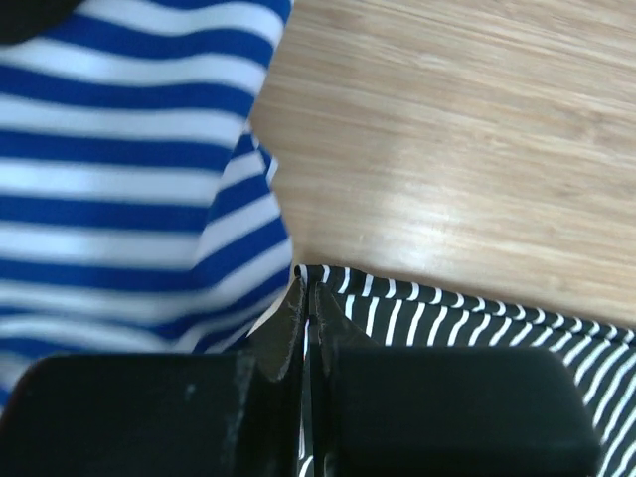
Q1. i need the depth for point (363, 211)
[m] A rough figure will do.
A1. 0.15 m.

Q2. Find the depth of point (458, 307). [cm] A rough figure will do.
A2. 16 cm.

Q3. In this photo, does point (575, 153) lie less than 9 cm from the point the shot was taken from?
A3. No.

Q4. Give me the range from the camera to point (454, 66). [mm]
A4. 137 mm.

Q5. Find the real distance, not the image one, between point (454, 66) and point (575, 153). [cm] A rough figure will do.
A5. 6 cm.

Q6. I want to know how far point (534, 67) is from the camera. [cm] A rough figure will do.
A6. 14 cm.

